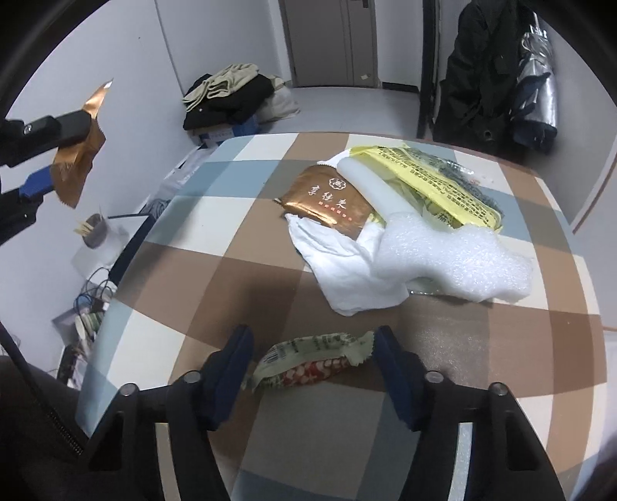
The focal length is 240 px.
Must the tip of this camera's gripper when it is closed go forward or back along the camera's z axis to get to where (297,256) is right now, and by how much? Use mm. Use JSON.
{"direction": "forward", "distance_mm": 29}

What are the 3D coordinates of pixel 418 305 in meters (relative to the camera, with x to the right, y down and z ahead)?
(0.061, 0.022, 0.129)

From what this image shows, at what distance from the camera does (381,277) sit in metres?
0.124

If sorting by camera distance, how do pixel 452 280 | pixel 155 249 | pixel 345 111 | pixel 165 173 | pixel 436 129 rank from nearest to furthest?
pixel 452 280 < pixel 155 249 < pixel 436 129 < pixel 165 173 < pixel 345 111

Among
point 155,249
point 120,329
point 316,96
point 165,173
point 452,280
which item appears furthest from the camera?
point 316,96

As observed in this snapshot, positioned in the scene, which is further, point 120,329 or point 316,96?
point 316,96

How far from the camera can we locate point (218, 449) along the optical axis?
0.094 meters

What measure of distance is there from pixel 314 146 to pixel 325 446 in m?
0.264

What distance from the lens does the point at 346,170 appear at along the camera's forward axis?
0.542 feet

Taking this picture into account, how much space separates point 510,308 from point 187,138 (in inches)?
53.86

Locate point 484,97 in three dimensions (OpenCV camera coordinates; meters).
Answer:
(0.262, -0.263, 0.223)

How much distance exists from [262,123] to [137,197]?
92.3cm

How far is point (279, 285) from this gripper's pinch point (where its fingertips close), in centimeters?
3.8

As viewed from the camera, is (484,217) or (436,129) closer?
(484,217)

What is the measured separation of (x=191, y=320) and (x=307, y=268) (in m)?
0.085

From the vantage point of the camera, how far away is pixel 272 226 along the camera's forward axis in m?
0.176

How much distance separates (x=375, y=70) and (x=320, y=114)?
3.271 feet

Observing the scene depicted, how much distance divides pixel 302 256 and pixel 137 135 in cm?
109.0

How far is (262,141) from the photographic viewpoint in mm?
259

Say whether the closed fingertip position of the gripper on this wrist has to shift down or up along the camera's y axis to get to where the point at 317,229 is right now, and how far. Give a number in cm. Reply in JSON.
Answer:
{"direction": "up", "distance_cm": 5.9}

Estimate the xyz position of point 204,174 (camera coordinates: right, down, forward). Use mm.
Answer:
(-125, -105, 234)

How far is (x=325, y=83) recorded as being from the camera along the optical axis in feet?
5.948

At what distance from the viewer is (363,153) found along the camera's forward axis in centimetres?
15.6

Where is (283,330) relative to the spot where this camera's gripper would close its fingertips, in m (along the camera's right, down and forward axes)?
(-0.019, -0.001, 0.002)

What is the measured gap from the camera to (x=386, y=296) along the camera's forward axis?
127 millimetres

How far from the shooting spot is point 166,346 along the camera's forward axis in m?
0.129

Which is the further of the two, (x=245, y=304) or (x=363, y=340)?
(x=245, y=304)
